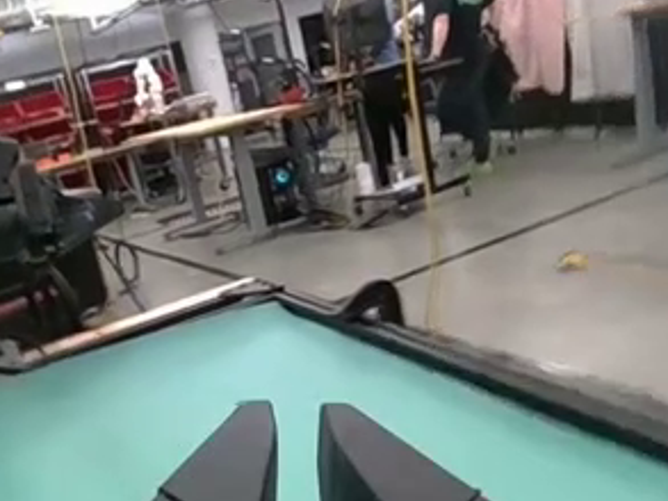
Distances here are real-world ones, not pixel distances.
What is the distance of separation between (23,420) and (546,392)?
458 millimetres

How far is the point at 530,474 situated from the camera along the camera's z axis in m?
0.439

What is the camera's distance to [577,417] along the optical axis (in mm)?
487

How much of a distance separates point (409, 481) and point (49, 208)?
601 mm

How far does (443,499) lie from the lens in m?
0.074

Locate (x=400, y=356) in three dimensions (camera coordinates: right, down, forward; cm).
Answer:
(5.6, 9.4, 66.5)

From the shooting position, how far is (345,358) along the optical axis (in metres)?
0.687

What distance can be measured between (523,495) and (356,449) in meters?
0.364

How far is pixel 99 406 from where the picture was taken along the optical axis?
659 mm

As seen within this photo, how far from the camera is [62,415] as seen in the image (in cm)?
65.3

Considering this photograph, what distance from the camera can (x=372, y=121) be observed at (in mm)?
4813

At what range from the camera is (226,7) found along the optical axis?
16.626 feet

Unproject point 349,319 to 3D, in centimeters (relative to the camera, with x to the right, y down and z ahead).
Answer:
(1.4, 7.2, 76.1)

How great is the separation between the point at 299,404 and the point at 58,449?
0.204m

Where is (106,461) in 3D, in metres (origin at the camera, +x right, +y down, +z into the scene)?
(-0.176, 0.163, 0.543)

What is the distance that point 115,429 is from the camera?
23.71 inches
